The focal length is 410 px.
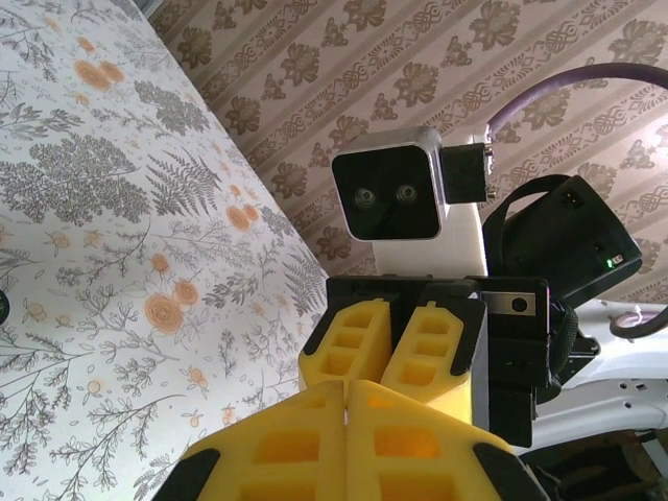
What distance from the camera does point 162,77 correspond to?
599 millimetres

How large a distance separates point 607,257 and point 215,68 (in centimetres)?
69.3

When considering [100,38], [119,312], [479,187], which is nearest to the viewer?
[479,187]

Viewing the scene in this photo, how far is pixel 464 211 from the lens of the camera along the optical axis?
16.9cm

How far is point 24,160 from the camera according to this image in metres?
0.343

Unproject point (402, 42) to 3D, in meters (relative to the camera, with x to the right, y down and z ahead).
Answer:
(0.101, -0.324, 0.628)

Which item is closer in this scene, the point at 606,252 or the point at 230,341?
the point at 606,252

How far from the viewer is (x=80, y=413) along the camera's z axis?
277 mm

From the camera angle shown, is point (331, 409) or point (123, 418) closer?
point (331, 409)

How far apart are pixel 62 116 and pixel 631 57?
0.724 meters

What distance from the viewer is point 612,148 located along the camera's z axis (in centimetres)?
60.8

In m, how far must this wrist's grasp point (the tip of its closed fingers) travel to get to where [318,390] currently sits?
0.012

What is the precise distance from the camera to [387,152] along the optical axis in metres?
0.155

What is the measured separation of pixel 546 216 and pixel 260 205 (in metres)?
0.487

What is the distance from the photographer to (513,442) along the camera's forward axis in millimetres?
163

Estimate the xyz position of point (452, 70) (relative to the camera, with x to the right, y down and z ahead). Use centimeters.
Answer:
(17.7, -27.9, 62.4)

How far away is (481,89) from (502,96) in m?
0.033

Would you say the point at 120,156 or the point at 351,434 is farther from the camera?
the point at 120,156

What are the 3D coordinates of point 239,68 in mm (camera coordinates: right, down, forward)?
(-169, -316, 698)

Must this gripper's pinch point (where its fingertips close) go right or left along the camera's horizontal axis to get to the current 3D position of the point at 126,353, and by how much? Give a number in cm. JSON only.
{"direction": "left", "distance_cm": 17.3}

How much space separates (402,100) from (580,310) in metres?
0.459

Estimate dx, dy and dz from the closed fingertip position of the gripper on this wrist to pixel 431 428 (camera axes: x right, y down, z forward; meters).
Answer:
(0.014, -0.004, -0.024)

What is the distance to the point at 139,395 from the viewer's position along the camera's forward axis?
1.043 ft

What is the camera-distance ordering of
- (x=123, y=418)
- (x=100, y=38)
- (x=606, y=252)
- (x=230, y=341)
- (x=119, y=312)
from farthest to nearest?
(x=100, y=38) → (x=230, y=341) → (x=119, y=312) → (x=123, y=418) → (x=606, y=252)

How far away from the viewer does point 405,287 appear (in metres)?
0.174

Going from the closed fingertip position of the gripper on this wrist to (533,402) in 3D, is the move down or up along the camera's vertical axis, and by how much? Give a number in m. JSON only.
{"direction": "down", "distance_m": 0.027}

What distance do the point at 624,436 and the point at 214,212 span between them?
24.97 inches
